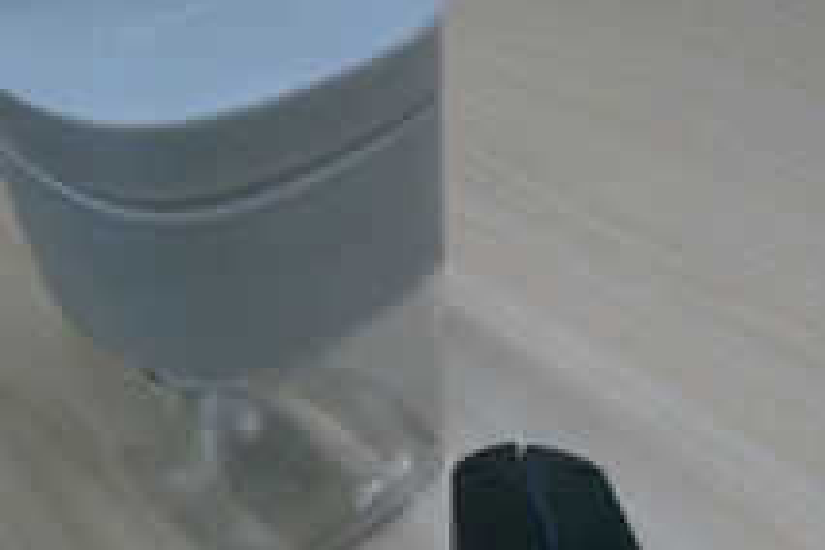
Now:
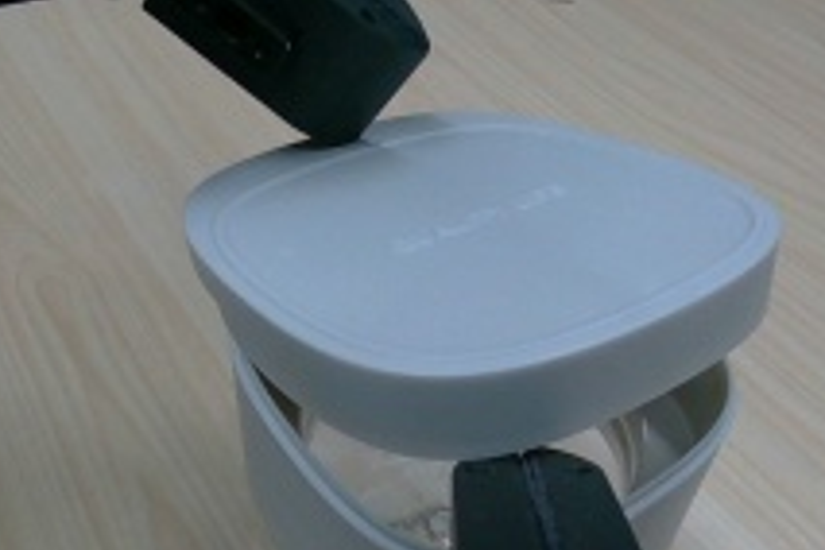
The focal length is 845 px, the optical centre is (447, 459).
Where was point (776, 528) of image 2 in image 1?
[596, 324]
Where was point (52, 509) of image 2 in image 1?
out of view
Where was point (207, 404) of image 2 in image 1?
[46, 310]
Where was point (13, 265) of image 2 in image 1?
out of view
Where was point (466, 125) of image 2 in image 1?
out of view
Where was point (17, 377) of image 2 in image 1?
out of view
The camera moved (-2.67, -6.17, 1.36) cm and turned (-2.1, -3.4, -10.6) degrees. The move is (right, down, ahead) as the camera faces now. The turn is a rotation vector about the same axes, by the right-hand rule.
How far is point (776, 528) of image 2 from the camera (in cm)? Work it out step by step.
Match in image 1: (596, 324)
Lens distortion: small
With the camera's turn undone = (596, 324) rotated by (2.1, 3.4, 10.6) degrees = (675, 325)
Parallax in y = 325 - 528 = -203 px
Pixels from centre = 325 - 459 = -134 px
Depth = (focal length × move down - pixels from centre × move ahead) / parallax = (845 × (-6.17) - (-134) × 1.36) / (-203) = (-5213.65 - (-182.24)) / (-203) = -5031.41 / (-203) = 24.8 cm
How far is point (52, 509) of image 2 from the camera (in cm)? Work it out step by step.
Match in image 1: out of view, so can't triangulate
Estimated depth ≈ 23.2 cm
